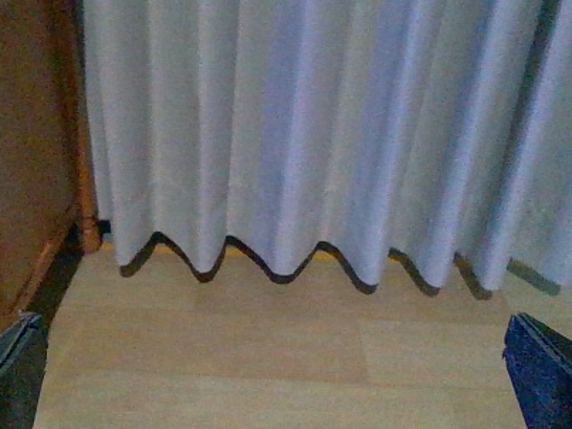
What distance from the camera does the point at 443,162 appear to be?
34.96 inches

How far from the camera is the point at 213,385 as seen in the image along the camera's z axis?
0.769 m

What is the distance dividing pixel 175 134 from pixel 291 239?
0.248 m

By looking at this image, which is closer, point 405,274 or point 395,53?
point 395,53

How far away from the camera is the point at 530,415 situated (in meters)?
0.098

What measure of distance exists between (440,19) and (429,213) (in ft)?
1.072

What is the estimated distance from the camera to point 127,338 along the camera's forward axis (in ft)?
2.702

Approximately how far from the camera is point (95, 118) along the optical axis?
86.0 cm

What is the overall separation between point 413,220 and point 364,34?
32.6cm

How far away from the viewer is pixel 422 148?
35.05 inches

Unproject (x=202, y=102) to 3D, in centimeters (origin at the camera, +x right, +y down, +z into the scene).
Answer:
(-12.1, -16.1, 80.8)

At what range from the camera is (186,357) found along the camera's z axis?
80.7 centimetres

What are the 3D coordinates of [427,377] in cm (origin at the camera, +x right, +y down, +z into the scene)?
(19.6, 22.7, 81.4)

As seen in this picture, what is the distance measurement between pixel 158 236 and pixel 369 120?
0.439 m

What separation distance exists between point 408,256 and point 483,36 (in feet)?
1.286

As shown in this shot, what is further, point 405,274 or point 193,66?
point 405,274

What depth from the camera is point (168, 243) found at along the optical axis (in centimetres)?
102.2

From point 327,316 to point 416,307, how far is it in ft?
0.478

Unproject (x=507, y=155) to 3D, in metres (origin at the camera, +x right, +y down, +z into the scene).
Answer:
(0.322, -0.087, 0.862)

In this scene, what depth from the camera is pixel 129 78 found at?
0.784m

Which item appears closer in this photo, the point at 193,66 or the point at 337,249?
the point at 193,66
